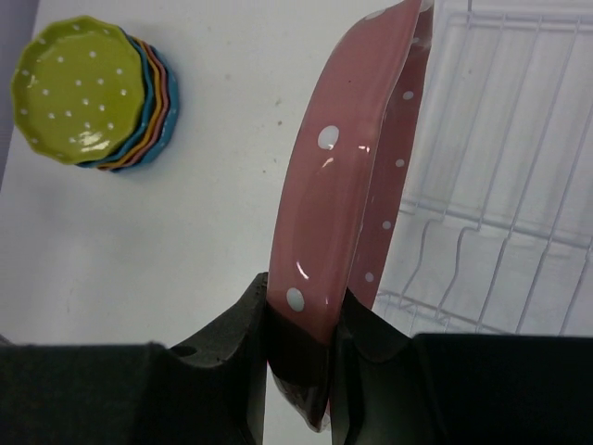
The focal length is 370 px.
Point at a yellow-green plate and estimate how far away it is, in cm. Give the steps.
Position in the image: (77, 85)
Endpoints: (53, 158), (103, 22)
Size in pixels = sqrt((103 - 53)**2 + (158 - 22)**2) = 145 px
Actual size ~ 19.1 cm
Distance from the camera = focal length * actual size / size in pixels = 370 * 19.1 / 145 = 48.7 cm
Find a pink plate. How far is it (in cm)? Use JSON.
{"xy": [345, 180], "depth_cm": 9.0}
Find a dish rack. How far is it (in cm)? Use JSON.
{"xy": [491, 247], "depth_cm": 36.1}
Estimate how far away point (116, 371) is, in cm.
3.2
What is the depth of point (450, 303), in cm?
37.4
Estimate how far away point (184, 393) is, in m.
0.047
